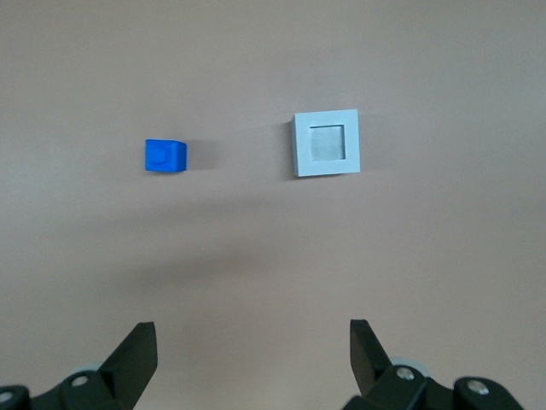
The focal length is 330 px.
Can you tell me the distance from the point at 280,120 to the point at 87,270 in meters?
0.416

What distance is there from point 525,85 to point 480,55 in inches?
3.71

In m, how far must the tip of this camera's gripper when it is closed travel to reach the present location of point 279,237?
0.410

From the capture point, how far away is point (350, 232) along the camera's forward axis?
22.34 inches

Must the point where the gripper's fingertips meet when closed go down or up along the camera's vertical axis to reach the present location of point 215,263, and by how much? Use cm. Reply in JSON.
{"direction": "down", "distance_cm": 4.6}

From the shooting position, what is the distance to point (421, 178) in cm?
56.1

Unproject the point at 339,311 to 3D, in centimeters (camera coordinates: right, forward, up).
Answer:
(11.2, 58.1, -18.7)

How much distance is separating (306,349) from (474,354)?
310 millimetres

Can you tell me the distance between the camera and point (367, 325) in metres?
0.130

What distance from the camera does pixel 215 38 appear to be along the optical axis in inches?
20.69

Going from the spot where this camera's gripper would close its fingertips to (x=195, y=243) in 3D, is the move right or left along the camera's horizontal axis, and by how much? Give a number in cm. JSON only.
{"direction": "left", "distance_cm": 12.9}

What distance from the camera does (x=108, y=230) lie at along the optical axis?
1.820ft

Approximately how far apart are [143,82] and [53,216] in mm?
272

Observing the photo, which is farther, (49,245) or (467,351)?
(467,351)

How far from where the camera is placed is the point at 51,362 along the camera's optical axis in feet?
1.886

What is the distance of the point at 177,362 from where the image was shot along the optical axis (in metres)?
0.582

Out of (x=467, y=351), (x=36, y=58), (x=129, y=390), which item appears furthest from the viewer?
(x=467, y=351)

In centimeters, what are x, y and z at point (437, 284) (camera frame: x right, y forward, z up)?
(28.5, 58.1, -14.1)

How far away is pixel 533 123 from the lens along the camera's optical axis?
0.554 meters

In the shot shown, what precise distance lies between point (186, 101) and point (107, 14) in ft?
0.596

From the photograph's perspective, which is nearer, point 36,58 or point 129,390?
point 129,390

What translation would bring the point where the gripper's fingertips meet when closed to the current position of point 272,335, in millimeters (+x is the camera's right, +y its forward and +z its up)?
(2, 428, -177)

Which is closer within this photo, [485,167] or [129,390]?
[129,390]

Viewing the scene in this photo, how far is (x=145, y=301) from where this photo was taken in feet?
1.867

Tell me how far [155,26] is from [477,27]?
0.524 meters

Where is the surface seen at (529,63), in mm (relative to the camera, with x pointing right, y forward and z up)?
(422, 544, 237)

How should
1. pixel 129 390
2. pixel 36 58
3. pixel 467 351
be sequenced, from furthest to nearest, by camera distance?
1. pixel 467 351
2. pixel 36 58
3. pixel 129 390
